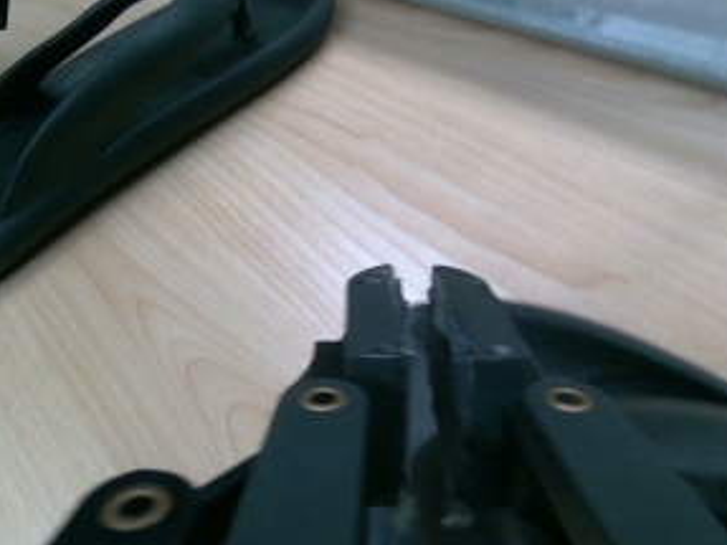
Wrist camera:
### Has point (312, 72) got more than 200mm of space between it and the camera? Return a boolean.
True

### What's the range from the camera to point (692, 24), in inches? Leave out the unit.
9.8

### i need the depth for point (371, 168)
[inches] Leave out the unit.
10.1

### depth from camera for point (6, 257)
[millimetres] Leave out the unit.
267

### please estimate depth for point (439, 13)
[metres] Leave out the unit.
0.309

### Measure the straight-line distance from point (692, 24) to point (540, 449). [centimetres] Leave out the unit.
26.1

